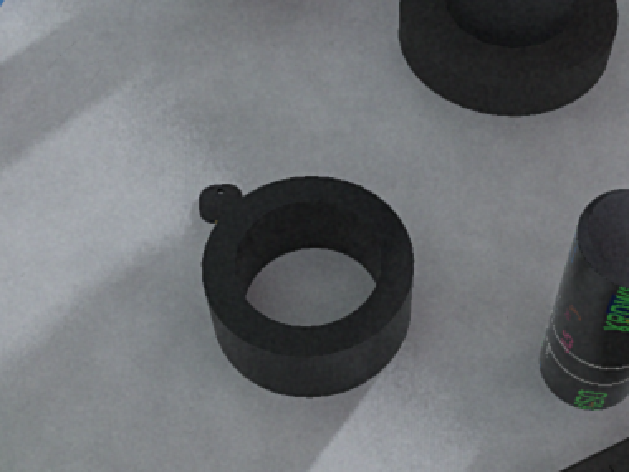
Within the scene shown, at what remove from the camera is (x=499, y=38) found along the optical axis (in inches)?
24.91

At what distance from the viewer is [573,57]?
24.81 inches

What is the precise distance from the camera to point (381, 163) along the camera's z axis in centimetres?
63.5

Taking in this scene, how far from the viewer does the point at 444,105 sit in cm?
65.8

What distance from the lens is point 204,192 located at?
625mm

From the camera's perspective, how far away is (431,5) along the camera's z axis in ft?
2.161

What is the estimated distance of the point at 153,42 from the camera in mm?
697
